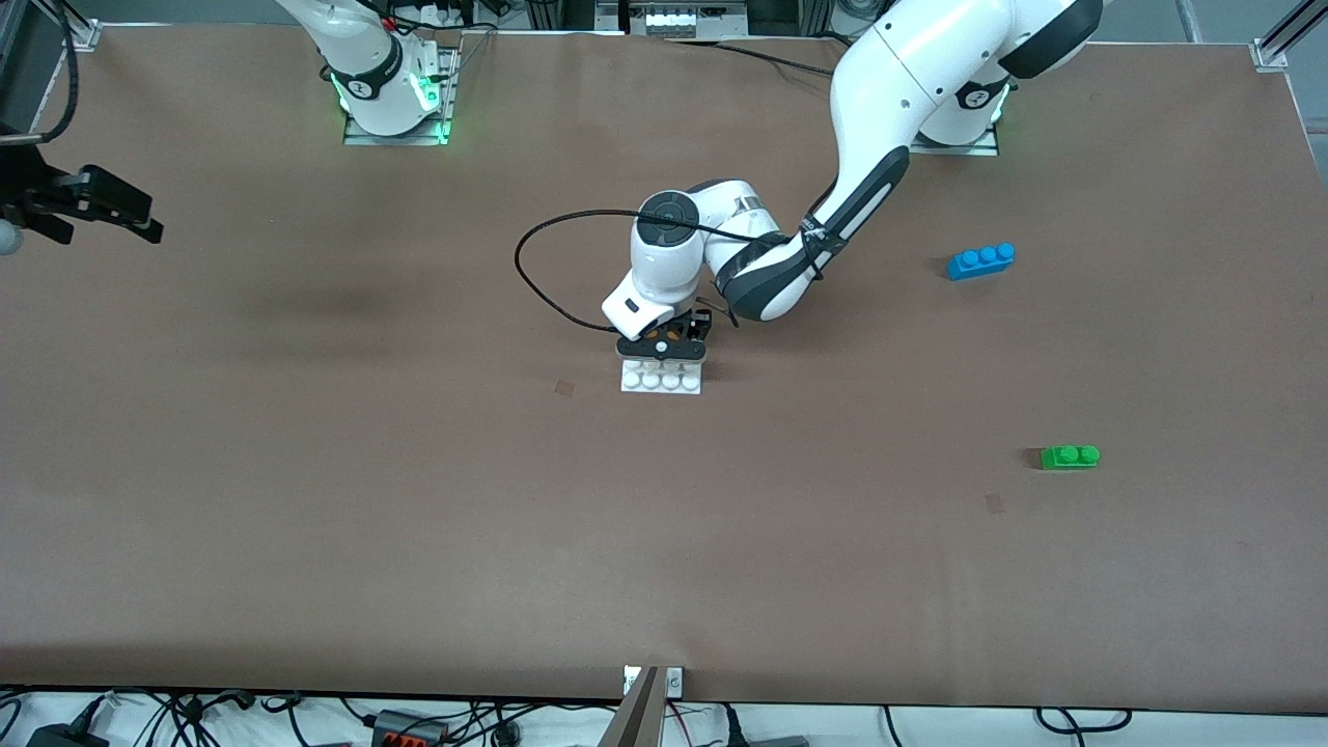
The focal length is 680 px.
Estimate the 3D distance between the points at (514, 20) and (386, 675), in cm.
203.0
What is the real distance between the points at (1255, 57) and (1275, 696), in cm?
118.3
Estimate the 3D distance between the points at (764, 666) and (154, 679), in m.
0.874
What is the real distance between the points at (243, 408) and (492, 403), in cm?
40.5
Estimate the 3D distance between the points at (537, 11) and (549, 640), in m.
1.925
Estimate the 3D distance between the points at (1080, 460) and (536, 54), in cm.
120.2
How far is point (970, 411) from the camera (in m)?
1.097
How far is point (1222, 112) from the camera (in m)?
1.288
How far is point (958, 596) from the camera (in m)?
1.000
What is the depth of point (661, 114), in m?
1.276
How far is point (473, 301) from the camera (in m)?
1.164
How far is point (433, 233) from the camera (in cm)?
120.4
